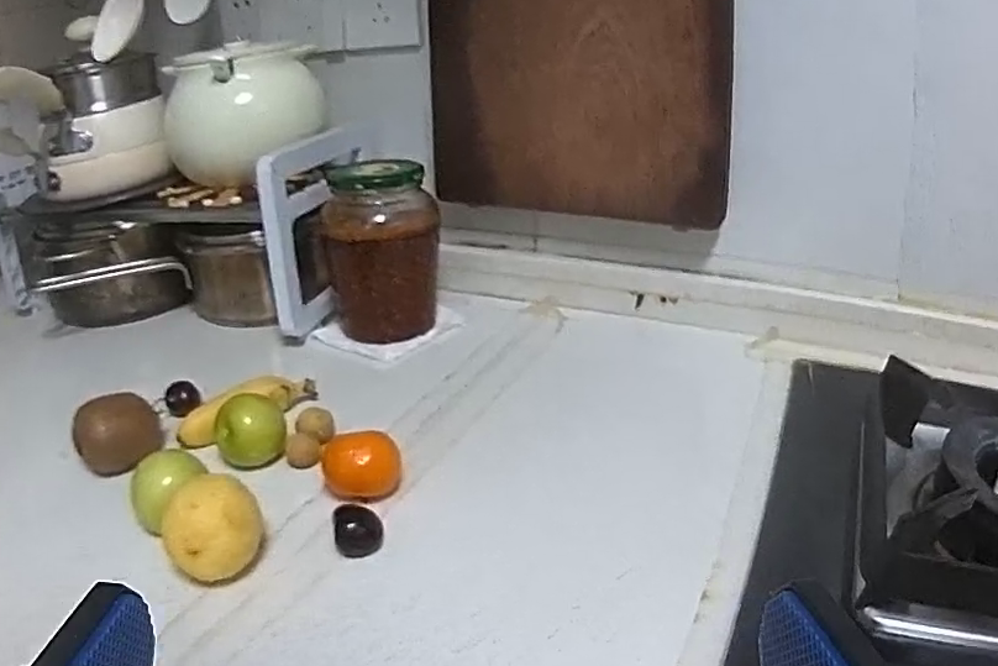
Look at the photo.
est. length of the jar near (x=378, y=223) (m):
0.153
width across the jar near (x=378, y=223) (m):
0.092
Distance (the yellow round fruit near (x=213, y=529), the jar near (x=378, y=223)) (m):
0.313
